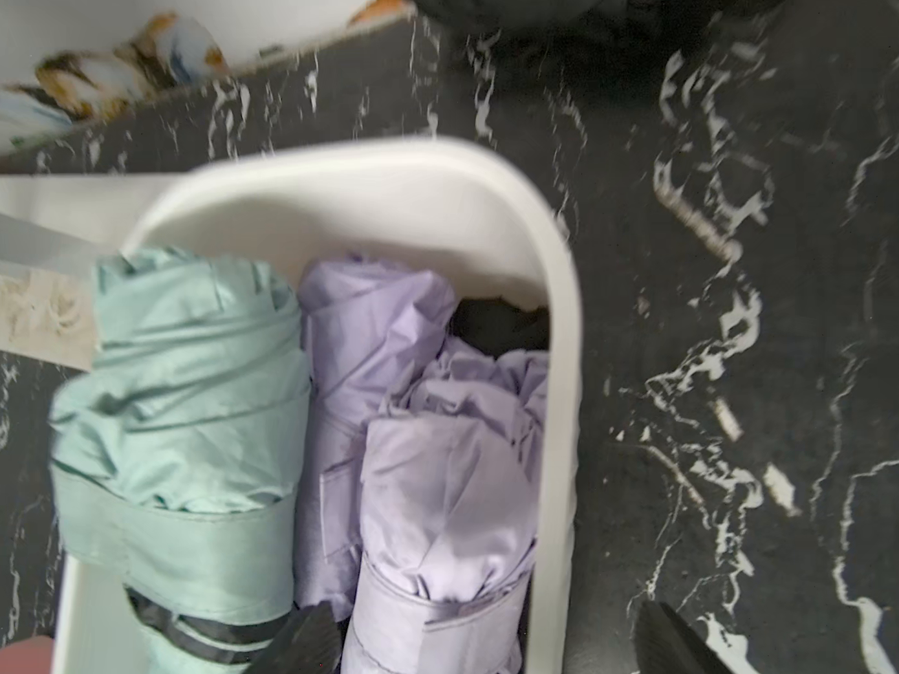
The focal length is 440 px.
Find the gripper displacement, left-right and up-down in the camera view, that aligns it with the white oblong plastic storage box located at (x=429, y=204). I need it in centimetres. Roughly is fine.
Slide 2 centimeters left and 7 centimeters up.
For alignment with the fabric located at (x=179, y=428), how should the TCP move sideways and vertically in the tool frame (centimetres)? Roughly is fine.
Correction is 8 centimeters left and 2 centimeters up.
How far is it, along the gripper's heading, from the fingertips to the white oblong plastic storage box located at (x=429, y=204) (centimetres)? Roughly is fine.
About 8 centimeters.
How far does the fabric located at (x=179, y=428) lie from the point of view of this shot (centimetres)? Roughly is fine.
Somewhere near 12 centimeters.
